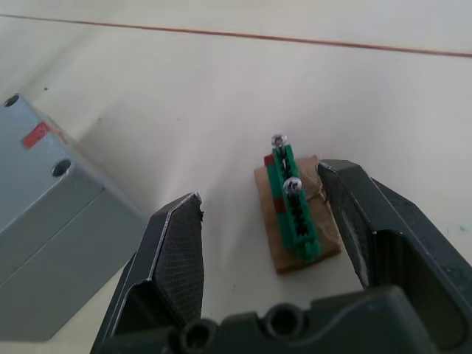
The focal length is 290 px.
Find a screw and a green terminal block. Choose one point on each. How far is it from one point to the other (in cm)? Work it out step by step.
Screw: at (292, 184), depth ≈ 10.4 cm
Green terminal block: at (292, 209), depth ≈ 10.1 cm
Difference in the image plane ≈ 0.9 cm
Depth difference = 10.4 - 10.1 = 0.3 cm
Total distance = √(difference in the image plane² + depth difference²) = √(0.9² + 0.3²) = 0.9 cm
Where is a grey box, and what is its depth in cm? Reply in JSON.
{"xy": [72, 228], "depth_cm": 9.6}
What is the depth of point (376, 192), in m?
0.073
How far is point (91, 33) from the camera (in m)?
0.246
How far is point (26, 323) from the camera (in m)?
0.104
